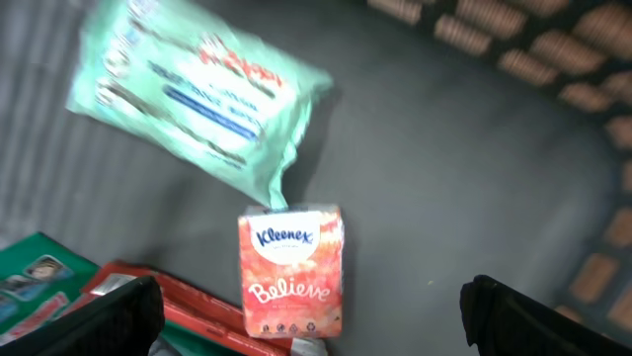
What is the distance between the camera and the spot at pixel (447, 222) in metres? 0.189 meters
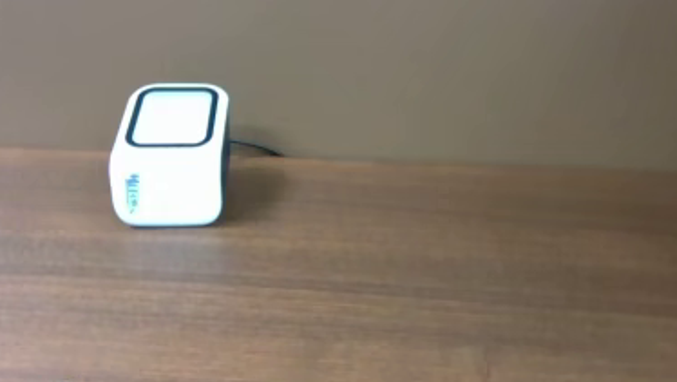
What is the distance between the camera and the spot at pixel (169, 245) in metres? 0.477 meters
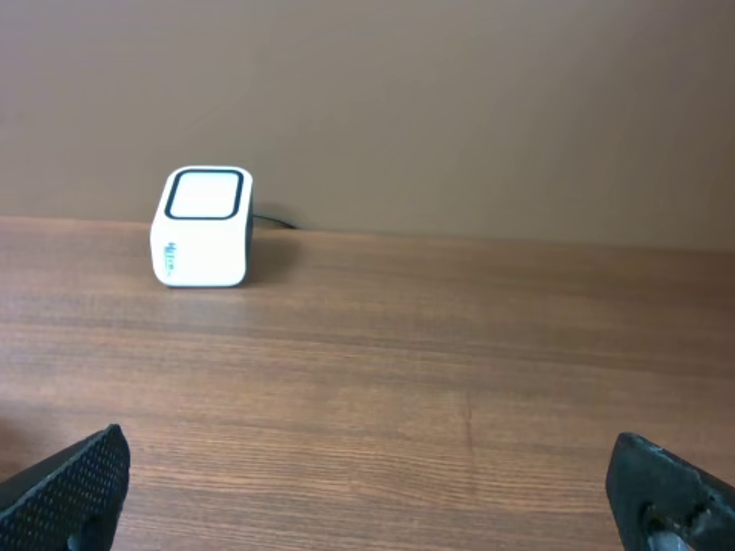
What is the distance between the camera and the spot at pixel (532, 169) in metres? 0.590 meters
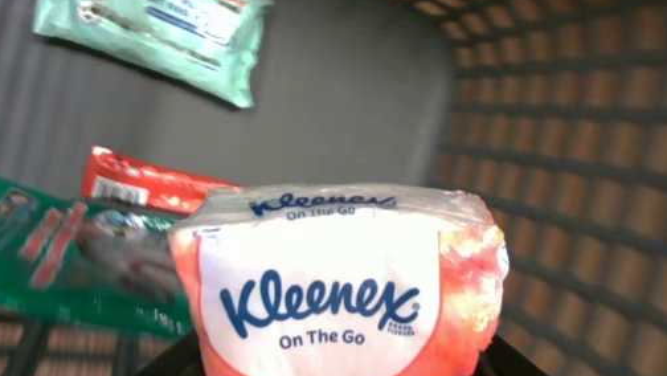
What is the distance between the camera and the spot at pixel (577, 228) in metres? 0.253 meters
